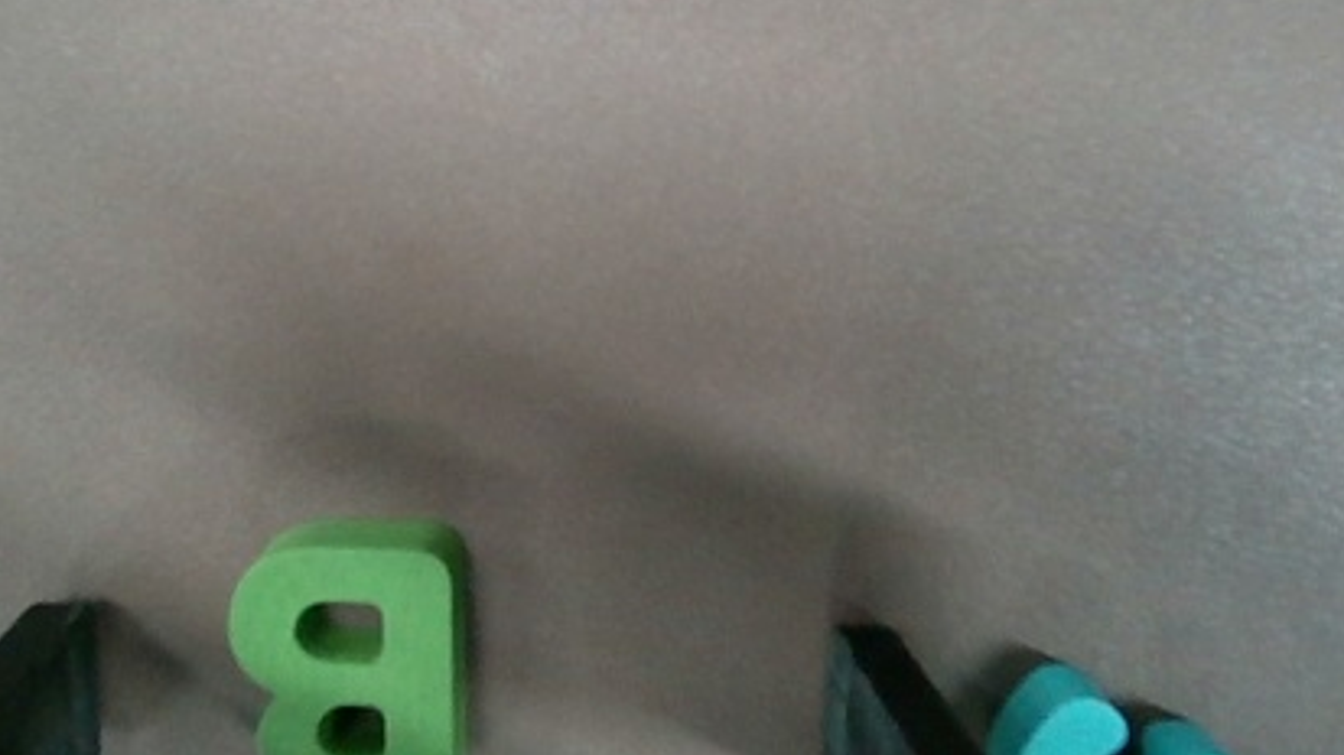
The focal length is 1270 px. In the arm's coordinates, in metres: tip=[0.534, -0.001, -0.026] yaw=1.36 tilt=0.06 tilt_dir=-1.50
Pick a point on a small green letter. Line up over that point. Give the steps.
Small green letter: pixel (346, 623)
Spot straight below the gripper: (468, 676)
Gap right in the picture ≈ -0.010 m
Gap up in the picture ≈ 0.017 m
Picture right, in the arm's axes = (cos(yaw), sin(yaw)) = (cos(1.36), sin(1.36)) = (0.209, 0.978)
Picture up, in the arm's axes = (-sin(yaw), cos(yaw)) = (-0.978, 0.209)
Move = gap right × picture right + gap up × picture up = -0.010 × (0.209, 0.978) + 0.017 × (-0.978, 0.209) = (-0.019, -0.006) m
Goal = tip + move = (0.534, -0.001) + (-0.019, -0.006) = (0.515, -0.007) m
Length of the move = √((-0.019)² + (-0.006)²) = 0.01992 m
Lined up before moving (within 0.02 m)? 0.01992 < 0.02, so yes
